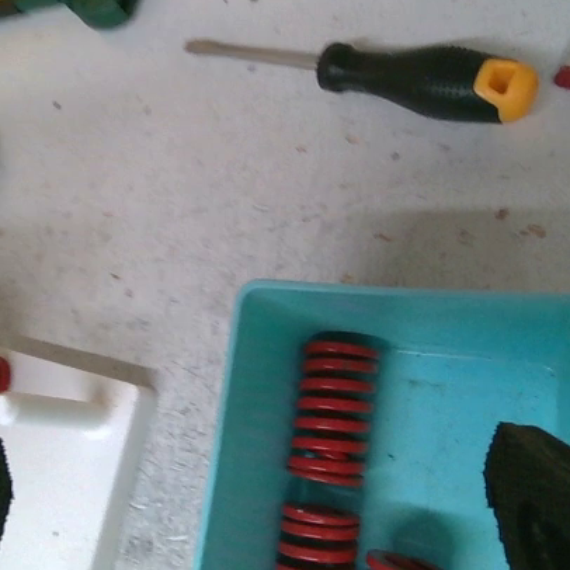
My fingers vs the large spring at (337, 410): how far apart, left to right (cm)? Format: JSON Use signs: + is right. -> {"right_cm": 3.7}
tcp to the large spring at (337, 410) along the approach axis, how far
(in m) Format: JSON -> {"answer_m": 0.089}
